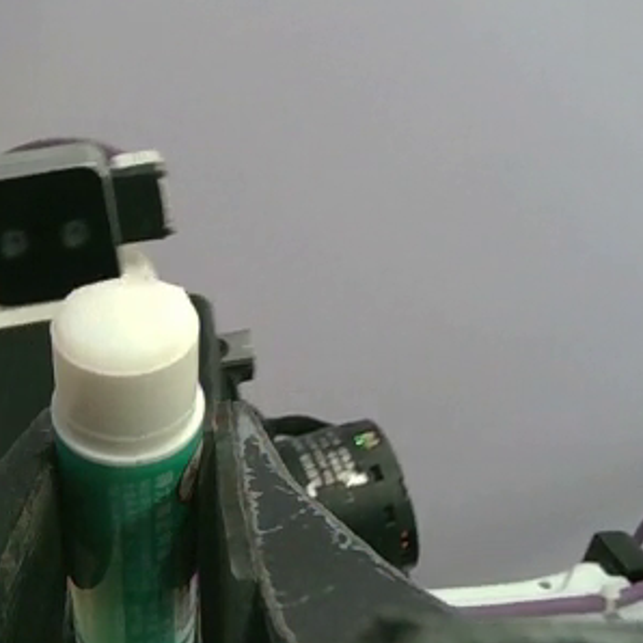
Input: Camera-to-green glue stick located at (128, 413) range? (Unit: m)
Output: That's 0.108 m.
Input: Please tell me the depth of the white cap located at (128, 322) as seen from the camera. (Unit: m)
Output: 0.110 m.
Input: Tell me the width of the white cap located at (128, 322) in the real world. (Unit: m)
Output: Approximately 0.017 m.
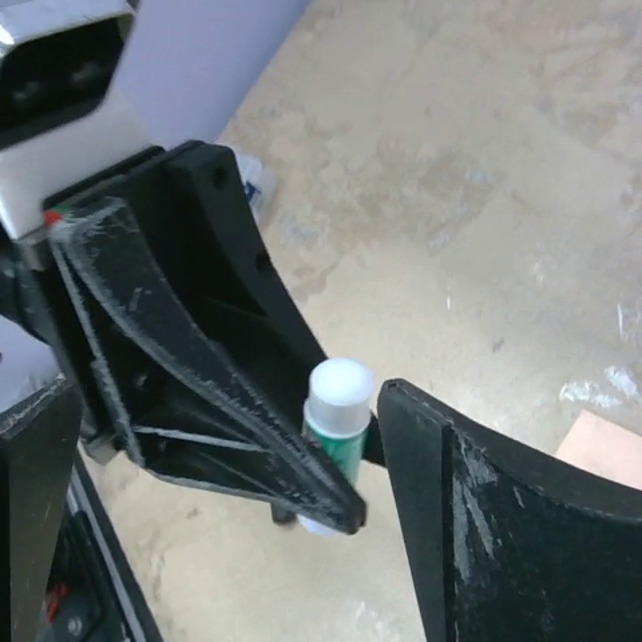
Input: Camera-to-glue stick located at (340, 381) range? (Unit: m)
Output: That's 0.166 m.
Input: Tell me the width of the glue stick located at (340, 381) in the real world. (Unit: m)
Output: Approximately 0.020 m.
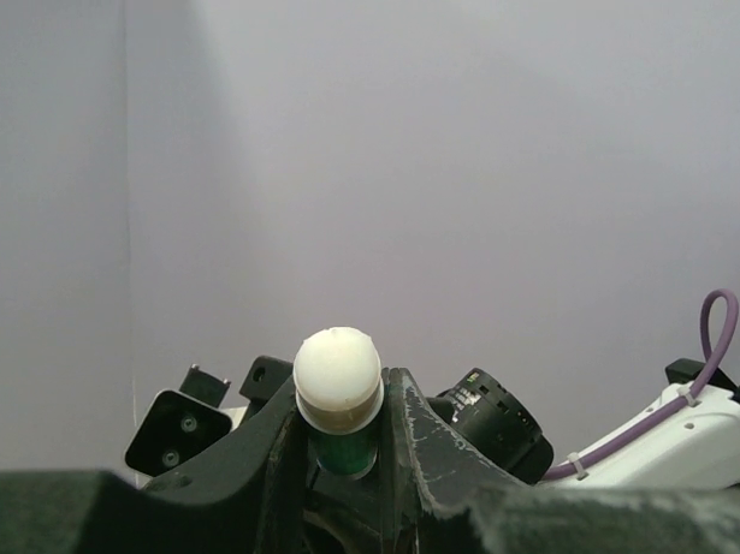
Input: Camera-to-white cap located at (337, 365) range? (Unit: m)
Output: That's 0.106 m.
